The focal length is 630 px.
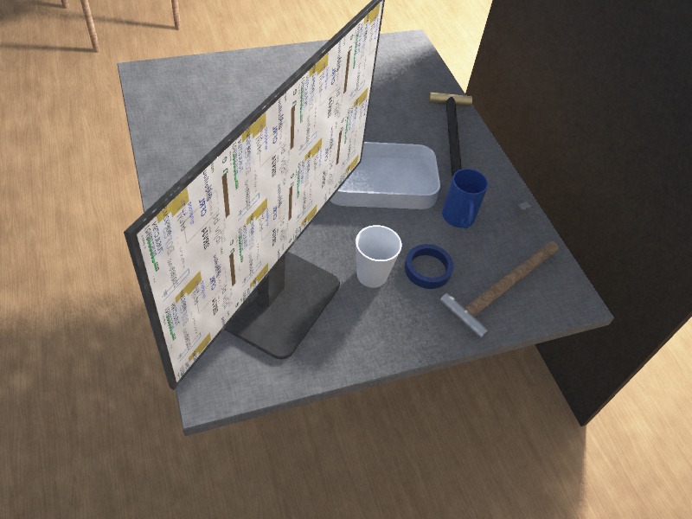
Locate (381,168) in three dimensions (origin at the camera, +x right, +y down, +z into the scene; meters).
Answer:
(0.085, -0.215, 1.490)

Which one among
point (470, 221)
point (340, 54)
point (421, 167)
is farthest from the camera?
point (421, 167)

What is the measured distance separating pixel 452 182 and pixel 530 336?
0.355 m

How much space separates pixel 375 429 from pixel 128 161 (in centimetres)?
136.0

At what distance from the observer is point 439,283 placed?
1.282 meters

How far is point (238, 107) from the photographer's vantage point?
158.1cm

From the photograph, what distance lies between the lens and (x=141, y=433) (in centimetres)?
174.6

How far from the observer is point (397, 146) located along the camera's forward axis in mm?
1487

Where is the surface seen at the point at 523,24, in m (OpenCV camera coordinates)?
(0.493, -0.651, 1.755)

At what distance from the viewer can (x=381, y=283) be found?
1.276m

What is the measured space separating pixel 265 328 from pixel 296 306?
76mm

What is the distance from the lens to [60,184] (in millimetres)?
2270

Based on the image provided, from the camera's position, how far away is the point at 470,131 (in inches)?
63.11

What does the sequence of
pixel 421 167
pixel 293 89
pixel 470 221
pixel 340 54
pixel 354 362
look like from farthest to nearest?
pixel 421 167
pixel 470 221
pixel 354 362
pixel 340 54
pixel 293 89

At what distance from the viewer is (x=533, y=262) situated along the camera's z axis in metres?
1.327

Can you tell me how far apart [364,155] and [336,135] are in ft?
1.359

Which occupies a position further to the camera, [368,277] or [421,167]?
[421,167]

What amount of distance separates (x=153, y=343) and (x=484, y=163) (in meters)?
1.109

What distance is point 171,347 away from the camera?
2.902 ft

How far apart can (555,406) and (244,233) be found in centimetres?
134.1

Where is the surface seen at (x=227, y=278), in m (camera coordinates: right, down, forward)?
(-0.178, 0.029, 0.954)

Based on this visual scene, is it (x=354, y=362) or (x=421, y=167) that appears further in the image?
(x=421, y=167)
